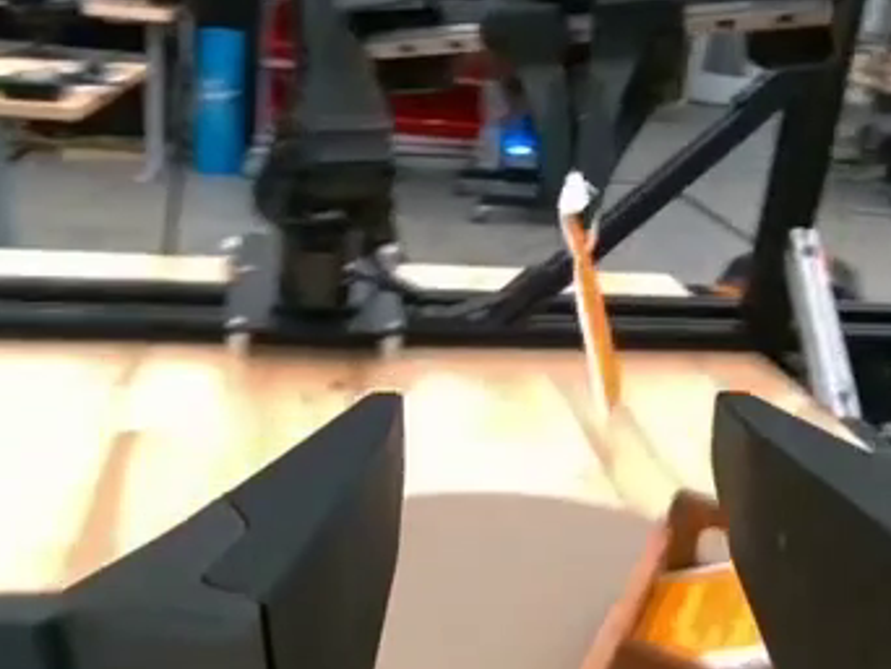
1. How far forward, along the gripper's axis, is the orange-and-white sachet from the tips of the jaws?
0.174m.
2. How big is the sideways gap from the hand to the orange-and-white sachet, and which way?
Right by 0.018m.
